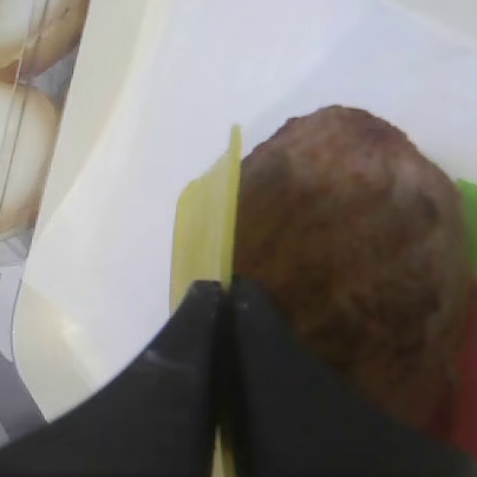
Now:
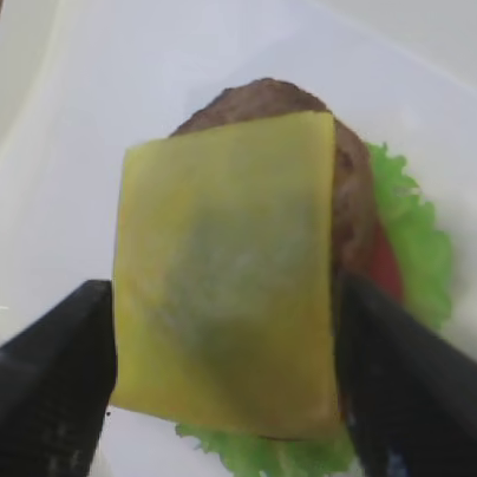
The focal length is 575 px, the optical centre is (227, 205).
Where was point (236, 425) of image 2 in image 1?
out of view
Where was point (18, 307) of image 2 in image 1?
[96, 331]
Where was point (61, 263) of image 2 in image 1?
[138, 291]
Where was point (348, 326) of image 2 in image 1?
on the gripper
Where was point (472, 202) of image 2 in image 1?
out of view
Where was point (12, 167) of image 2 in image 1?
[95, 185]
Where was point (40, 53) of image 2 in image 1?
[125, 68]
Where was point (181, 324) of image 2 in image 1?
hidden
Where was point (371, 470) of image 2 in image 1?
on the gripper
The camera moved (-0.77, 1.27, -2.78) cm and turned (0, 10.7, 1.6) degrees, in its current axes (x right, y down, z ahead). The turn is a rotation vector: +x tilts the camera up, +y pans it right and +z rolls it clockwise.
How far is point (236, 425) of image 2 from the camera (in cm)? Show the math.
Same point in image 1: out of view, so can't triangulate
Depth by eye ~ 16.0 cm
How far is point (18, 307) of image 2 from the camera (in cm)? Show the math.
Same point in image 1: (96, 331)
Lens distortion: small
Without the rotation = (96, 331) rotated by (0, -10.7, -1.6) degrees = (-19, 344)
Parallax in x = -19 - 18 = -37 px
Pixels from centre = -19 - 227 = -246 px
Depth = (focal length * move right - pixels from centre * move ahead) / parallax = (575 * (-0.77) - (-246) * (-2.78)) / (-37) = (-442.75 - 683.88) / (-37) = -1126.63 / (-37) = 30.4 cm
